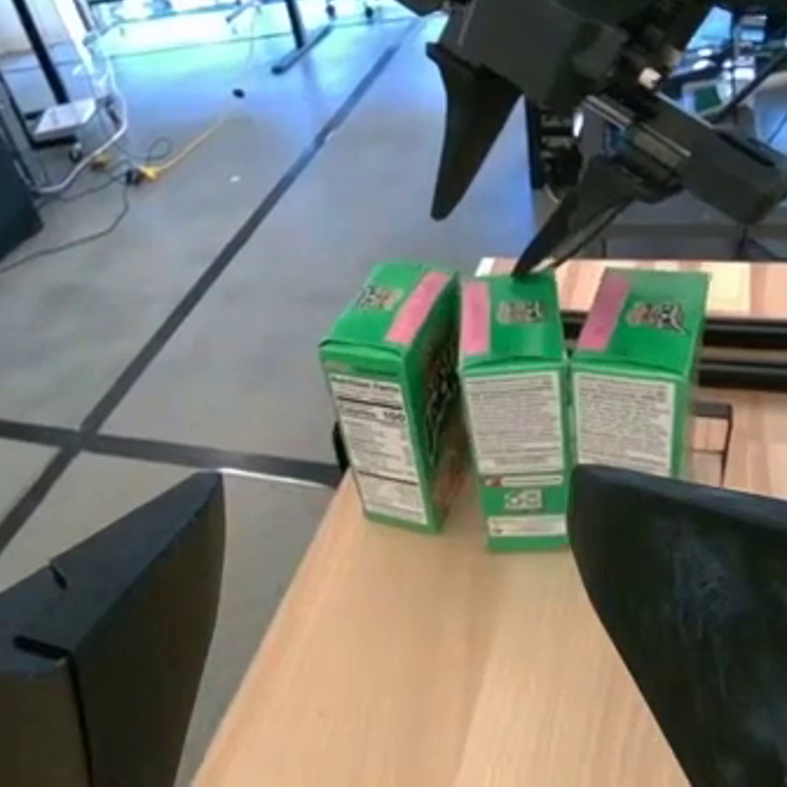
Please report the distance between the lens and the green cereal box seen at (392, 340). Measure in inches. Tell me briefly. Answer: The depth of the green cereal box seen at (392, 340) is 13.1 in.
Is the gripper pointing at the green cereal box seen at (392, 340) tightly enough, meaning within 0.9 in? Yes or no? Answer: no
